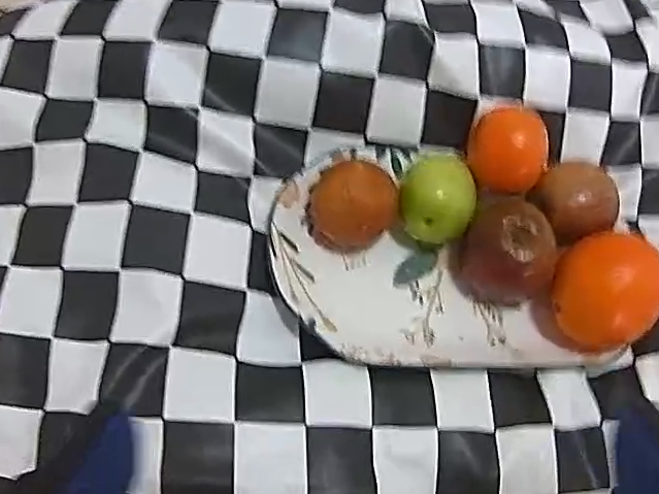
depth of the green apple at <438, 189> - 40.0 centimetres
the green apple at <438, 189> span across - 4.9 centimetres
